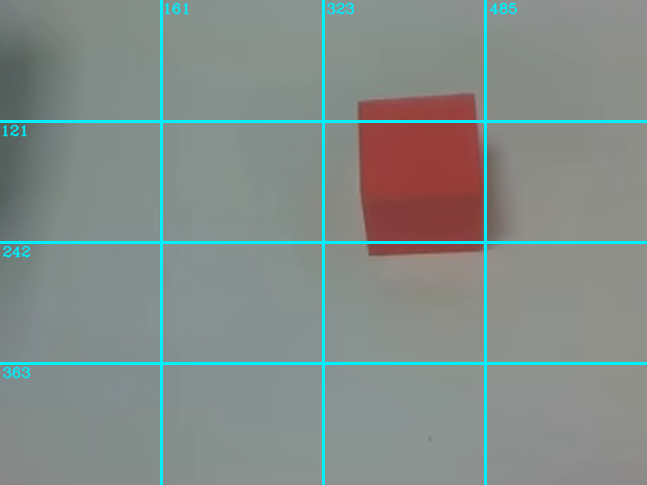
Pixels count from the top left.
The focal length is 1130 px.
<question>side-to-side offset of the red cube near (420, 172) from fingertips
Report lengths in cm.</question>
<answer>Right 5.8 centimetres.</answer>
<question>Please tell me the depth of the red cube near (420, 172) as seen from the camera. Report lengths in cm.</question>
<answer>33.9 centimetres.</answer>
